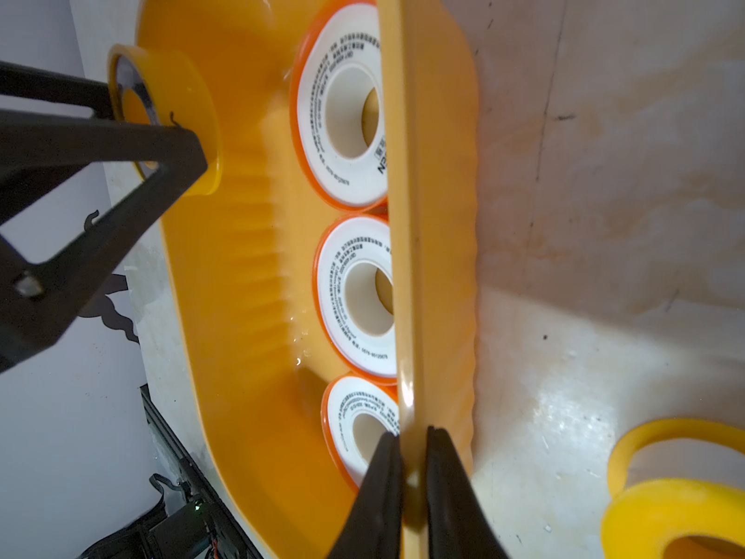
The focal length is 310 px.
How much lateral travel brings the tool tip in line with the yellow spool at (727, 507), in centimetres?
I'd say 7.6 centimeters to the right.

